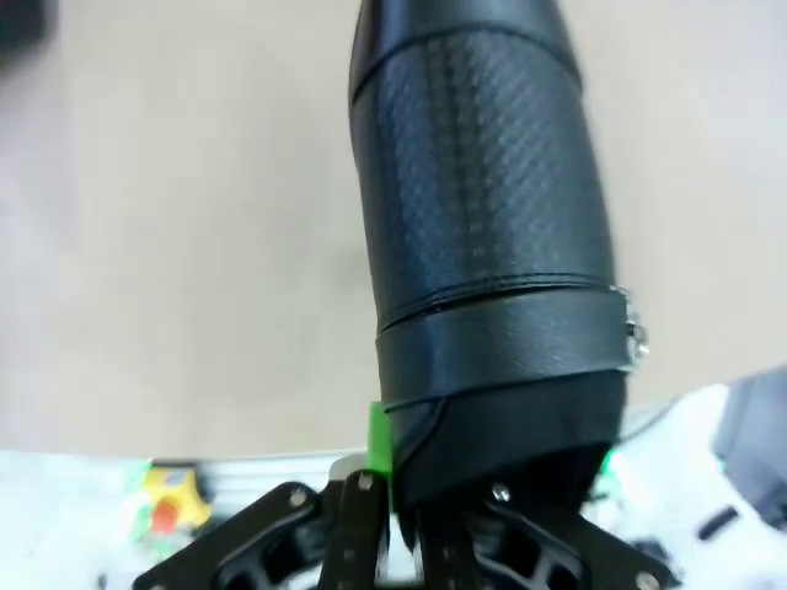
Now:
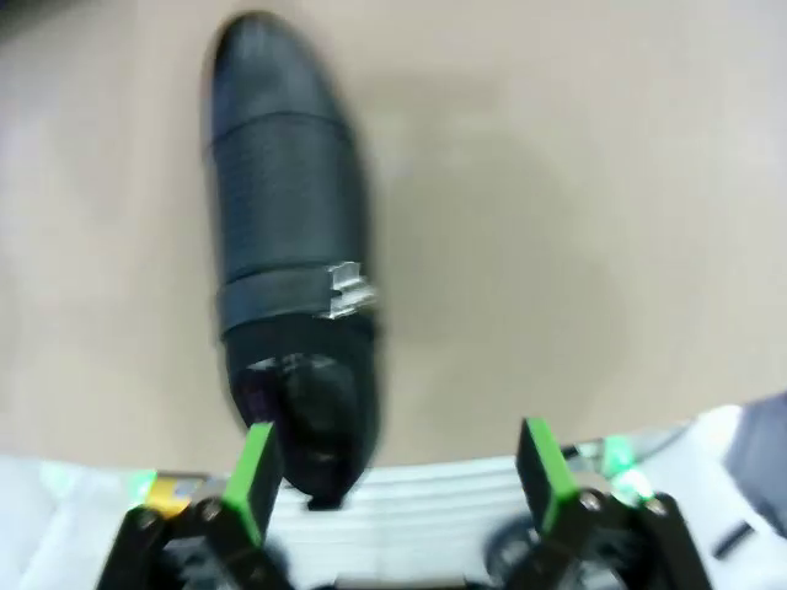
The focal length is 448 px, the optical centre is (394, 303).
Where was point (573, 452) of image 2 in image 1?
hidden
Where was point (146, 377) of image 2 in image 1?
[118, 371]
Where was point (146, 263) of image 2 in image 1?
[107, 269]
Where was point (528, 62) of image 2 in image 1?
hidden
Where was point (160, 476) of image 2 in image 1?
[155, 465]
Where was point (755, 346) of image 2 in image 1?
[724, 322]
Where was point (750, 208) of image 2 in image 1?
[701, 175]
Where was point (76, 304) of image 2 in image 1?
[55, 308]
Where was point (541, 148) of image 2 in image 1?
hidden
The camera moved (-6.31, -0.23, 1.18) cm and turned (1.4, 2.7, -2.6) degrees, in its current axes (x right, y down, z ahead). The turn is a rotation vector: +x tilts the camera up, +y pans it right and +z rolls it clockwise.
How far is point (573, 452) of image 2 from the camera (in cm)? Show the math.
Same point in image 1: hidden, so can't triangulate
Depth ≈ 50.6 cm
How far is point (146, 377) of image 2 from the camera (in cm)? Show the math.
Same point in image 1: (118, 371)
Lens distortion: too large to triangulate
Depth ≈ 30.4 cm
